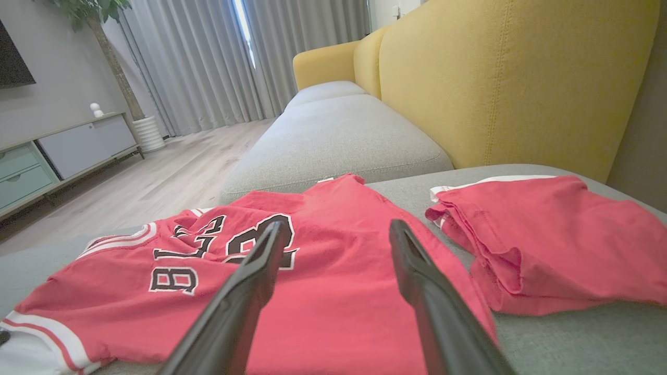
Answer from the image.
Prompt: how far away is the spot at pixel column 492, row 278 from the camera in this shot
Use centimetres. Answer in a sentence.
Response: The distance between the lens and the spot at pixel column 492, row 278 is 18.6 cm.

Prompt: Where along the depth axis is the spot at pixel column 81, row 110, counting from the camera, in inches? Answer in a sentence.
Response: Seen from the camera, the spot at pixel column 81, row 110 lies at a depth of 93.3 in.

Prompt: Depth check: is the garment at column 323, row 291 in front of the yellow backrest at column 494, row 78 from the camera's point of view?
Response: yes

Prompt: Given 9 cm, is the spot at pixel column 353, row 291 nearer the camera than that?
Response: no

